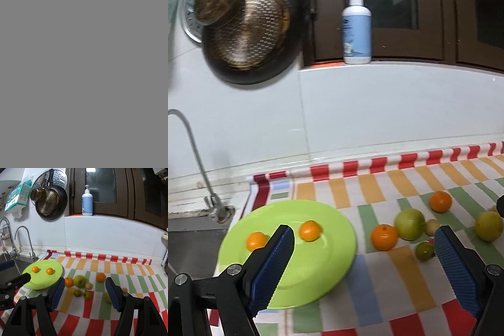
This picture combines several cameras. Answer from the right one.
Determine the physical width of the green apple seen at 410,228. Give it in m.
around 0.048 meters
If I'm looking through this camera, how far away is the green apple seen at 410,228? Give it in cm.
around 28.8 centimeters
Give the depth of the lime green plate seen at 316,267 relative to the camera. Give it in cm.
around 26.1 centimeters
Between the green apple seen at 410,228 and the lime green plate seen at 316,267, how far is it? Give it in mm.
around 144 millimeters
